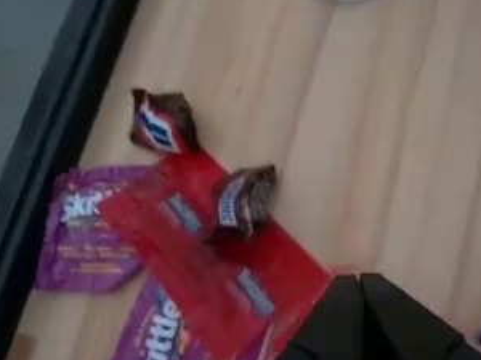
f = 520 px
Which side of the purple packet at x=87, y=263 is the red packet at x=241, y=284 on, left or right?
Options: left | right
right
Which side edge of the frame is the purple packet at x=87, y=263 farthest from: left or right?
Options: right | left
right
